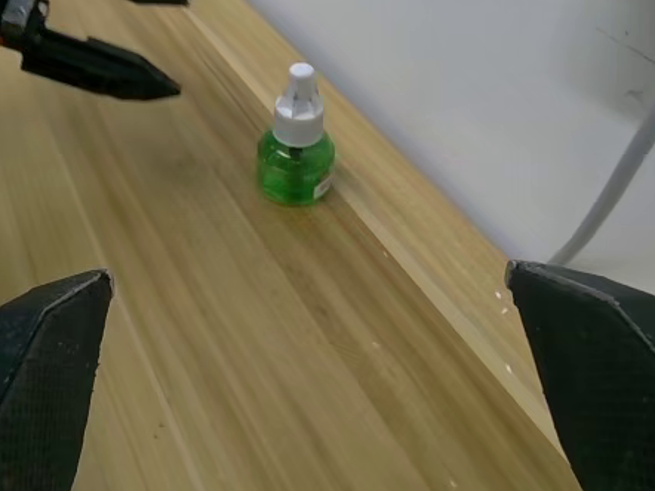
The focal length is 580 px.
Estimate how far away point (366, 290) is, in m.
0.323
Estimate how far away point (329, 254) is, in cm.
34.0
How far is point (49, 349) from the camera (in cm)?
7.6
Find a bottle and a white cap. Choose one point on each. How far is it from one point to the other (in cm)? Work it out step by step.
Bottle: at (295, 152), depth ≈ 33.6 cm
White cap: at (298, 114), depth ≈ 31.8 cm
Gap in the image plane ≈ 1.8 cm
Depth gap = 33.6 − 31.8 = 1.8 cm
Distance = √(gap in the image plane² + depth gap²) = √(1.8² + 1.8²) = 2.5 cm
